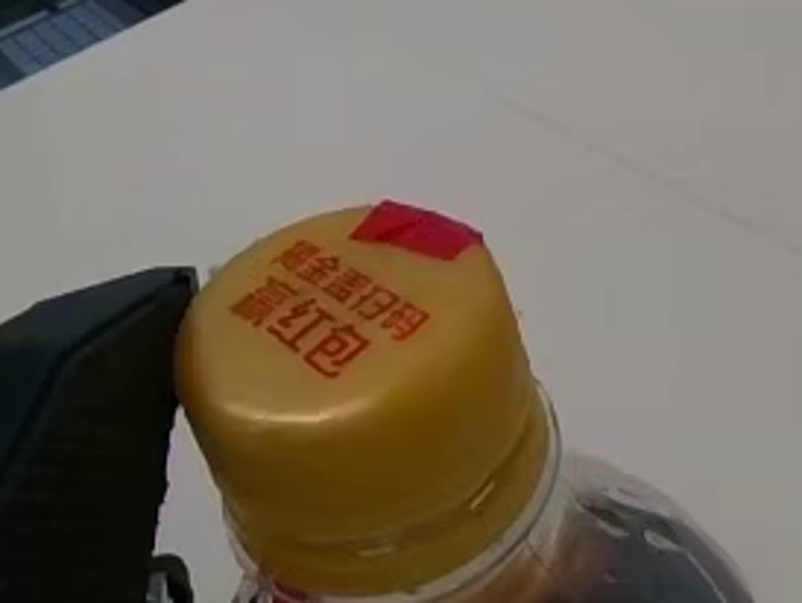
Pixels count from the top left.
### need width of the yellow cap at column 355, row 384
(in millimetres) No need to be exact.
Something like 26mm.

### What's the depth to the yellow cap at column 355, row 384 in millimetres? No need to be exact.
86mm or so.

